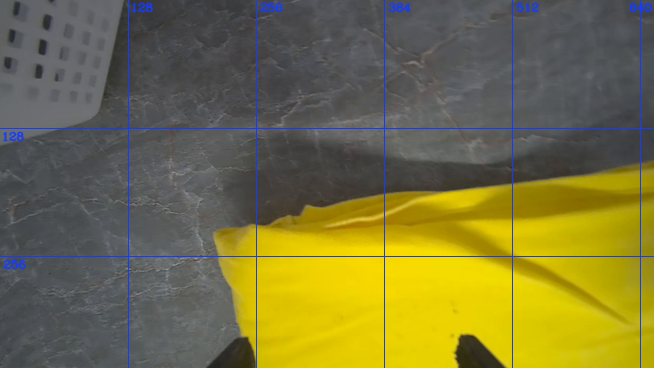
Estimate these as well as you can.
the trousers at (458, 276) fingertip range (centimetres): 11.2
